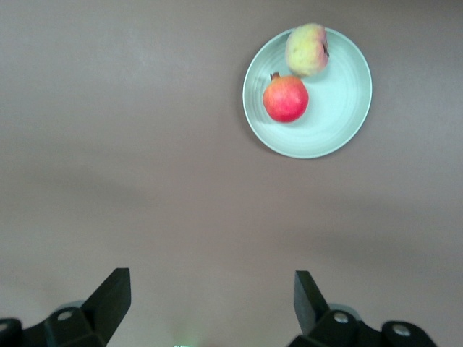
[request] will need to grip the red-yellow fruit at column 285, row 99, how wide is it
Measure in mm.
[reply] 77 millimetres
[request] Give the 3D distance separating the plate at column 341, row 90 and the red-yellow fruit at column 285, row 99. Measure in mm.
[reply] 115 millimetres
